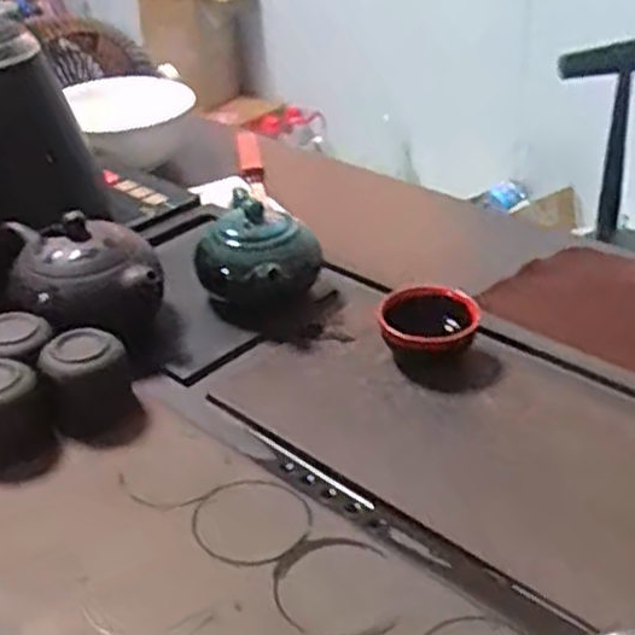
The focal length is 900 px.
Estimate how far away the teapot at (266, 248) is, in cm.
63.2
